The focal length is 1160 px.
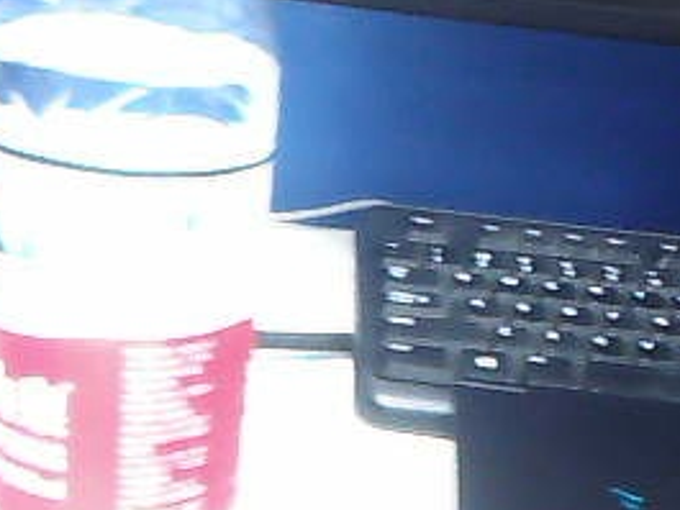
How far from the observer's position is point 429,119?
23.69 inches

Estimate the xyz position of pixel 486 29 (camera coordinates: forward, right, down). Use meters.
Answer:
(0.583, 0.073, -0.113)

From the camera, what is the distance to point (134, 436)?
0.848 ft

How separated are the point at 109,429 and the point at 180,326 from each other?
0.028 m

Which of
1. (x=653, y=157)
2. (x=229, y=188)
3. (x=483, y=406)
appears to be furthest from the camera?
(x=653, y=157)

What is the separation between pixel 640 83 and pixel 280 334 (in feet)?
0.849

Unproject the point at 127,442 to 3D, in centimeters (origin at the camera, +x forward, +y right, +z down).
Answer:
(25.9, -4.7, 4.1)

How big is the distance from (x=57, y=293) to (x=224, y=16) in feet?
0.219

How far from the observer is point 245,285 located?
10.45 inches

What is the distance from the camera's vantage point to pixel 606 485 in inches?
13.40

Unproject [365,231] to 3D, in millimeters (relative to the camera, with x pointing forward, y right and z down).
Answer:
(525, 12, -10)

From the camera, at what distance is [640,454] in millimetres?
359

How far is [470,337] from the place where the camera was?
17.23 inches

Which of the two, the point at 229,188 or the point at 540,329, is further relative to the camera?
the point at 540,329

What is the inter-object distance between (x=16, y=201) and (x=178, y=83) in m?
0.041

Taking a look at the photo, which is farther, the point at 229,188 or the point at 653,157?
the point at 653,157

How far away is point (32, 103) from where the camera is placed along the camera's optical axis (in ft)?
0.783

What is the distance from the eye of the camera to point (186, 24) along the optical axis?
9.41 inches

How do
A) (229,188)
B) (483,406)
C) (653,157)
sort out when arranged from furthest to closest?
1. (653,157)
2. (483,406)
3. (229,188)

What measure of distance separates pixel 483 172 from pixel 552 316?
16.9 centimetres

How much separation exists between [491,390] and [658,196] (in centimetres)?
26.7

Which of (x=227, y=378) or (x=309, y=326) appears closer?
(x=227, y=378)

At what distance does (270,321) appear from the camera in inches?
18.37
